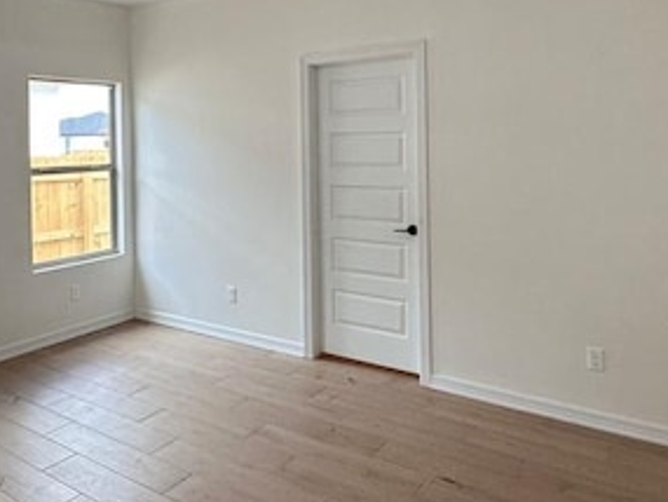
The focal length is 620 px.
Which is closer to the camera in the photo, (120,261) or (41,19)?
(41,19)

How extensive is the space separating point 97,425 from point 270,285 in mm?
1629

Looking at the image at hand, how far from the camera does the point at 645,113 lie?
325 centimetres

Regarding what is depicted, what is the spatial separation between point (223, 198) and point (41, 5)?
6.60 feet

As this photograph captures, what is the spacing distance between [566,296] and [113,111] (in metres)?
3.69

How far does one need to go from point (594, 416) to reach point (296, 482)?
1.66 meters

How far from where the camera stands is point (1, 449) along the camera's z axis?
3.11m

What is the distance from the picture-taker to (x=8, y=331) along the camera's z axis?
4322 mm

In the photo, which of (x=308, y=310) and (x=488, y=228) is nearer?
(x=488, y=228)

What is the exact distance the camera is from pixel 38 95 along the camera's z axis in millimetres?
4359

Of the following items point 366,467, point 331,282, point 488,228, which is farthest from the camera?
point 331,282

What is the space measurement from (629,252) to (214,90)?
293 centimetres

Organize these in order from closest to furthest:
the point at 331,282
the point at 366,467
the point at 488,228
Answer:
the point at 366,467
the point at 488,228
the point at 331,282

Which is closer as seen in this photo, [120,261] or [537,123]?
[537,123]

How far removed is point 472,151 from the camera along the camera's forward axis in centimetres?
371

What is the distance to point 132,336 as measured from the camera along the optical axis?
4886 millimetres

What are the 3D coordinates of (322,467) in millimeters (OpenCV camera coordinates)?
(-90, 975, 3129)

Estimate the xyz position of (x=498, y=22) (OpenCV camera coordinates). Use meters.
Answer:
(0.91, -1.32, 3.50)

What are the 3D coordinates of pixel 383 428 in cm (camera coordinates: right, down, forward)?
(22, 89, 355)

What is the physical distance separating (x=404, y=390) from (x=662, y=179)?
1.85m

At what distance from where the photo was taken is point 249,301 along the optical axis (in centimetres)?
475

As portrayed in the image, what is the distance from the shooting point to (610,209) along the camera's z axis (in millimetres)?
3421

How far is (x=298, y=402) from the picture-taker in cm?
382
